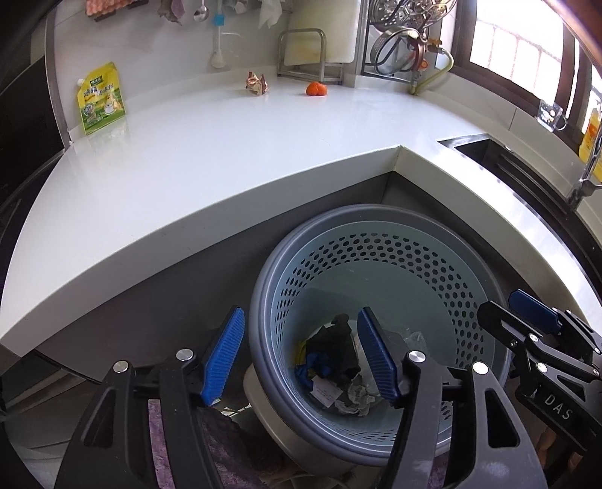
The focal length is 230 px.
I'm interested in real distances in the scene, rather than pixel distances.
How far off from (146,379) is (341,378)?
1.072ft

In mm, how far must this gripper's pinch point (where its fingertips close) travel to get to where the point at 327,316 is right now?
282

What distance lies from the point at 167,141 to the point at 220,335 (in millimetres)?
254

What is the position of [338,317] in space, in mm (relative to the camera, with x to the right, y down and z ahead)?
(66, 114, 389)

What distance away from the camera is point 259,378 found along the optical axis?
14.6 cm

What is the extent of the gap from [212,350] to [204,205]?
0.10 meters

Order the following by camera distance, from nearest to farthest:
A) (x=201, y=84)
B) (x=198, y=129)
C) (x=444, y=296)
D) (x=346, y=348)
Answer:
(x=198, y=129), (x=444, y=296), (x=346, y=348), (x=201, y=84)

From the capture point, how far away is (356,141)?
8.88 inches

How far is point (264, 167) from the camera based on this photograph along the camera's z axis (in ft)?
0.58

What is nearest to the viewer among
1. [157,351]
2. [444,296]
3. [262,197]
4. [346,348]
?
[262,197]

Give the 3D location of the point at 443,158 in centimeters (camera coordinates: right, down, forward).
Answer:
(17.6, -11.6, 23.0)

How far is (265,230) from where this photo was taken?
0.21 m

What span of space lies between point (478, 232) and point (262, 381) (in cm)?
25.8

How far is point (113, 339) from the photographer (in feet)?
0.49

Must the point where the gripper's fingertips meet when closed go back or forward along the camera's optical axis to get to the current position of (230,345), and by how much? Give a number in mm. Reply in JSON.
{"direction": "back", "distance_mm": 38}

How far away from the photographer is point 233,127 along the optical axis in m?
0.24

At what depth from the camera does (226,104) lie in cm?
32.9

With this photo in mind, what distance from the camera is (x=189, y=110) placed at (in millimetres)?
323

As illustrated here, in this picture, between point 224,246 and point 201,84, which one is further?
point 201,84

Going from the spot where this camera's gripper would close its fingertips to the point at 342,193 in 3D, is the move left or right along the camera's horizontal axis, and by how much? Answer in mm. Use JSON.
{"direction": "right", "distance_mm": 47}

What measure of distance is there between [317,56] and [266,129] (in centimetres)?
43.0

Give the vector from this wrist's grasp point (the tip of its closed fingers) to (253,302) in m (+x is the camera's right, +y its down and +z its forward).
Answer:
(-0.038, 0.005, 0.049)

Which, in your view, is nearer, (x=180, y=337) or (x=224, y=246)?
(x=224, y=246)

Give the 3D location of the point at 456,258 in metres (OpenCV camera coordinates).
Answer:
(0.193, 0.008, 0.239)

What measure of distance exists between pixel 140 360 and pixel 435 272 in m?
0.38

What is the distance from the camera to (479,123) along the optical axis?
48.3 cm

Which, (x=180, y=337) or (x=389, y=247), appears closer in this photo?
(x=180, y=337)
